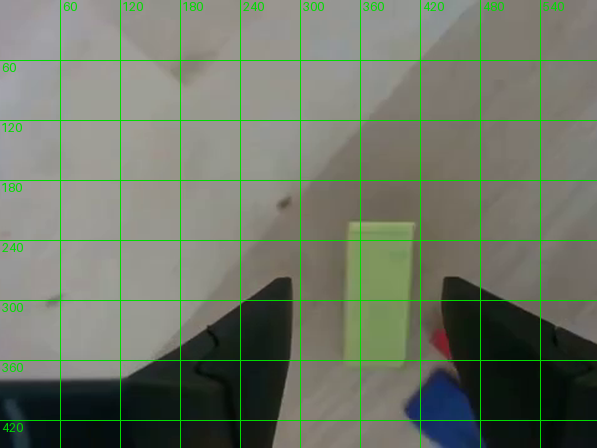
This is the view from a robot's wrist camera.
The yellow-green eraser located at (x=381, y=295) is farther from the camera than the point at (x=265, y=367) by 5.1 cm.
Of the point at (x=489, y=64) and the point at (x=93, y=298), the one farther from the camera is the point at (x=93, y=298).
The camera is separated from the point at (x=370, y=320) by 13.1 cm.
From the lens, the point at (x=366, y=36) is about 12.1 cm away.
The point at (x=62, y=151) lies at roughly 13.4 cm from the camera.
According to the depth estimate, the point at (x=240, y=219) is 13.2 cm from the camera.
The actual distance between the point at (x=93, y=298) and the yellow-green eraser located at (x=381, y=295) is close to 9.6 cm.
